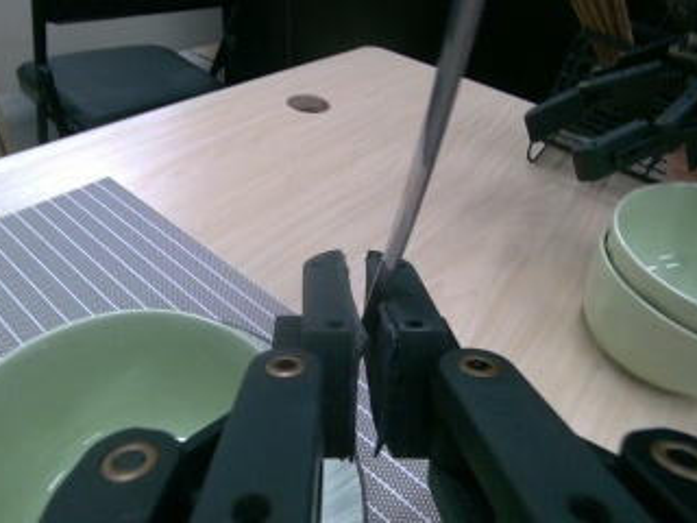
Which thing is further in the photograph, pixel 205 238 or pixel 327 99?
pixel 327 99

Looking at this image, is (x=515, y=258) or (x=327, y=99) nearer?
(x=515, y=258)

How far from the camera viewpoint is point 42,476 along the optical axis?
0.173m

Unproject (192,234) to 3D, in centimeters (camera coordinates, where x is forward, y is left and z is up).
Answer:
(33.8, 11.4, 2.0)

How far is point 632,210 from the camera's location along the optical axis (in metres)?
0.308

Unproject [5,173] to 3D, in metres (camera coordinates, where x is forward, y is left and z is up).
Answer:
(0.355, 0.275, 0.071)

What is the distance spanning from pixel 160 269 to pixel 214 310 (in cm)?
5.3

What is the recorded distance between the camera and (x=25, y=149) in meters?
1.365

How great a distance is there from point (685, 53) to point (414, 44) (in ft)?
3.636

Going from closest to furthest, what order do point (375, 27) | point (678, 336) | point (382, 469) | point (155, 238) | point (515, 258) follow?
point (382, 469) < point (678, 336) < point (155, 238) < point (515, 258) < point (375, 27)

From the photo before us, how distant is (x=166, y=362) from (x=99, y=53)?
1.203 metres

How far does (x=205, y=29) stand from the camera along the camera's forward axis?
1700 millimetres

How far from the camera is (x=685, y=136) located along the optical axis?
0.278 meters

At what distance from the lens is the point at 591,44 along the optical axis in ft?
1.474

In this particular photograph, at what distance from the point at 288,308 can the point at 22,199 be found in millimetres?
223

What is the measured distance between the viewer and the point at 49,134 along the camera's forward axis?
986 mm

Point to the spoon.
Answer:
[425,142]

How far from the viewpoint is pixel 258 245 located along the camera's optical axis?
13.39 inches
